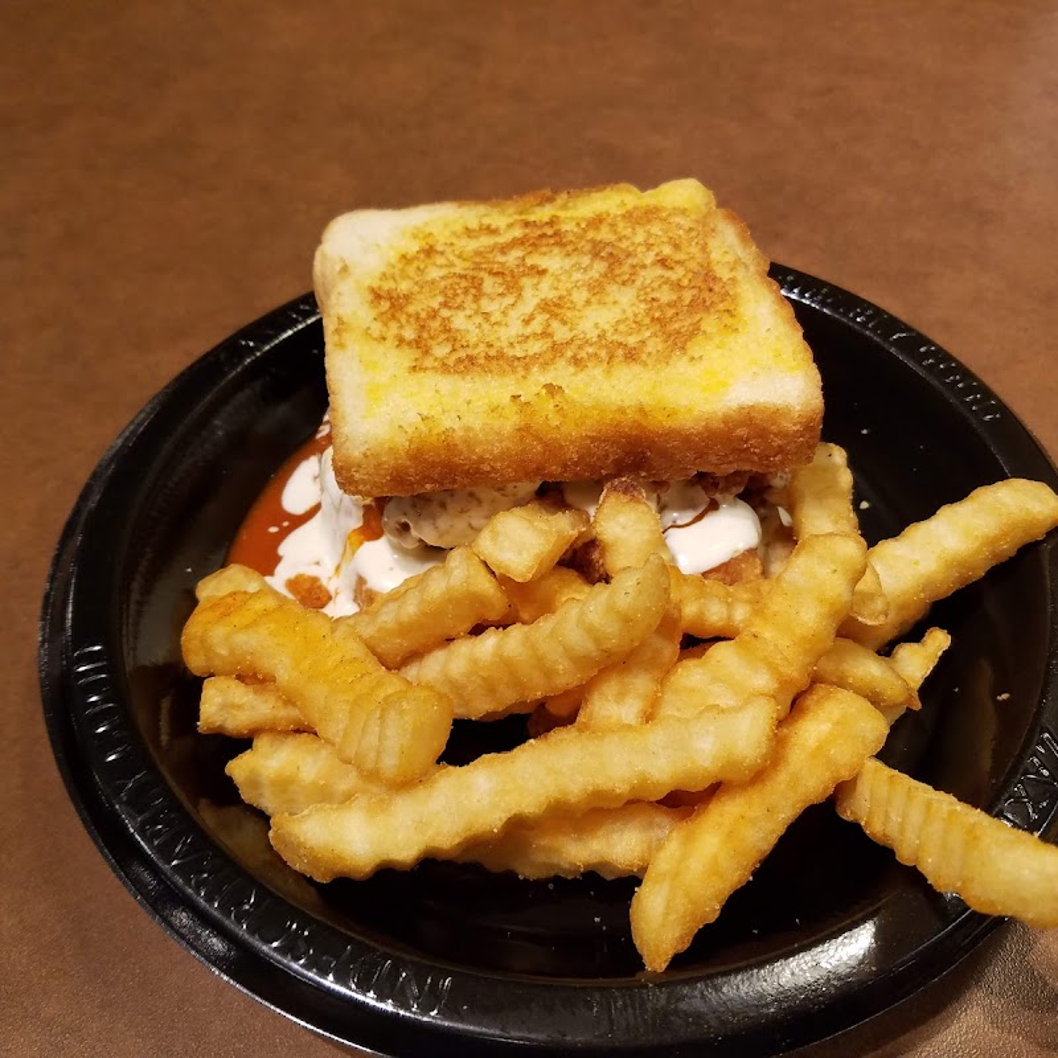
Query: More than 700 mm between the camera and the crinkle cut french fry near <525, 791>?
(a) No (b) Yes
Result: (a)
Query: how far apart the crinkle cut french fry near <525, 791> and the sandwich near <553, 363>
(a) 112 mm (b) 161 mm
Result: (a)
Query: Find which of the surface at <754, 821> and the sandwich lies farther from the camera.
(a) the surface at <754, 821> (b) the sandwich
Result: (b)
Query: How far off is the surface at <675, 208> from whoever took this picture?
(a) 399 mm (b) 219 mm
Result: (a)
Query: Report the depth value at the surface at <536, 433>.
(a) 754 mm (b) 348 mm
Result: (b)
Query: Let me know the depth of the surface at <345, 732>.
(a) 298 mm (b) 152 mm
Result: (a)
